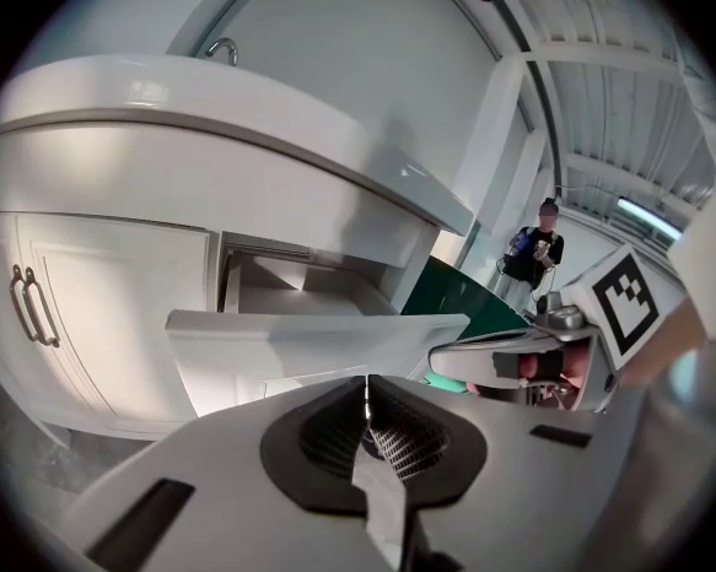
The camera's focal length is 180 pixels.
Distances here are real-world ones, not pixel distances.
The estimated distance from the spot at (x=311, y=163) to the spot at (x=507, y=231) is two hundred thirteen centimetres.
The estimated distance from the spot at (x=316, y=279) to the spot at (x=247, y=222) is nineteen centimetres.
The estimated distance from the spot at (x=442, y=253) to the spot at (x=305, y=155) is one hundred sixteen centimetres.
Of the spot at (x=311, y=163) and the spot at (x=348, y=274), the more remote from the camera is the spot at (x=348, y=274).
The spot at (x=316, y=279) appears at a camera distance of thirty-five centimetres.
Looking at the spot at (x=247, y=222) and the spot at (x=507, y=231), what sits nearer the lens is the spot at (x=247, y=222).
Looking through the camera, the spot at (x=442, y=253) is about one hundred thirteen centimetres away.
